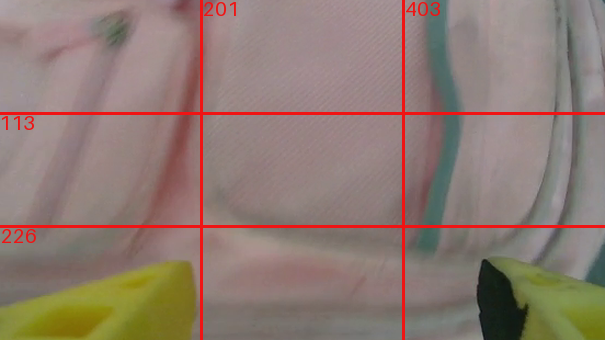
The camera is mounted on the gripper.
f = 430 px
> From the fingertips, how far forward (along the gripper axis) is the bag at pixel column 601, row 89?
Roughly 14 centimetres
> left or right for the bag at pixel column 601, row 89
Right
